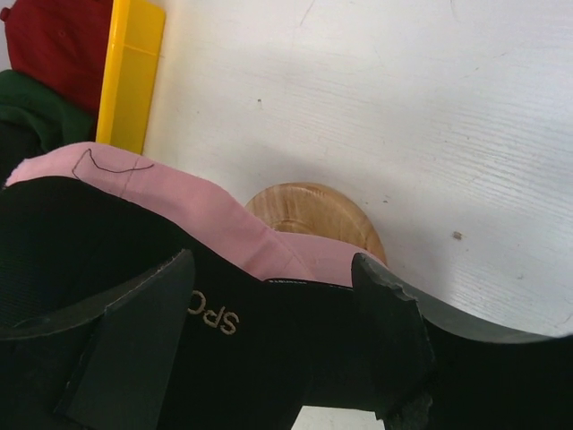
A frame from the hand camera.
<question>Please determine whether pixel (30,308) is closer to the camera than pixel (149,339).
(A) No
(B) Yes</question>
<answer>(A) No</answer>
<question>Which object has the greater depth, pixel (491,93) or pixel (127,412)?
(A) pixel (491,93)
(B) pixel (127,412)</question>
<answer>(A) pixel (491,93)</answer>
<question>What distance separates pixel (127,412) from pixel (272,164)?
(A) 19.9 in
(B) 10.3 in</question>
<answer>(B) 10.3 in</answer>
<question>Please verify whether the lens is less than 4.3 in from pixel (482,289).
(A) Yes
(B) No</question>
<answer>(B) No</answer>
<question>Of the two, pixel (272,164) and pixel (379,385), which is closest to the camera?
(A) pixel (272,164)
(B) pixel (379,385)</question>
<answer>(B) pixel (379,385)</answer>
